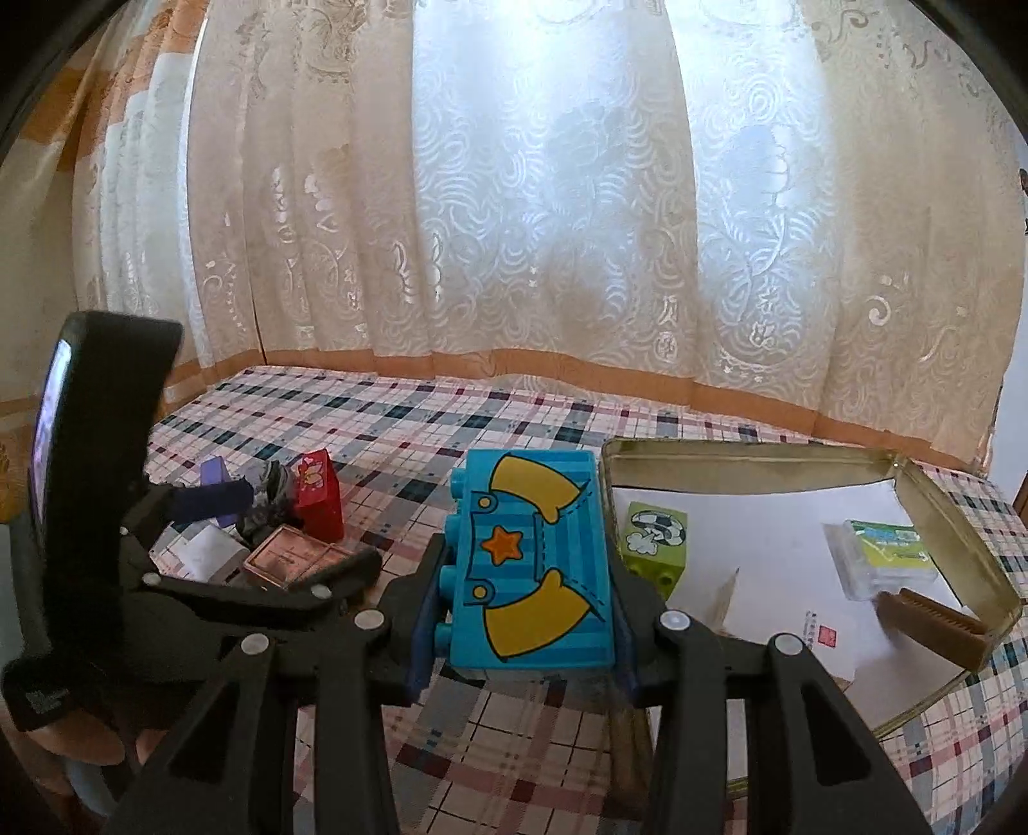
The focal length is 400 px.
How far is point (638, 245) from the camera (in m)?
0.31
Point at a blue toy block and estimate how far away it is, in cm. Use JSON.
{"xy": [531, 559], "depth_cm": 9.5}
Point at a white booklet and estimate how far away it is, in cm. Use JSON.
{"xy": [777, 610], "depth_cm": 13.9}
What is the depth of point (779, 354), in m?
0.32
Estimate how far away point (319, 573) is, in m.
0.13
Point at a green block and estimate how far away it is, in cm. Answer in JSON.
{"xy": [656, 543], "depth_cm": 17.4}
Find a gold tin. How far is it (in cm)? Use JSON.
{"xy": [759, 447], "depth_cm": 23.4}
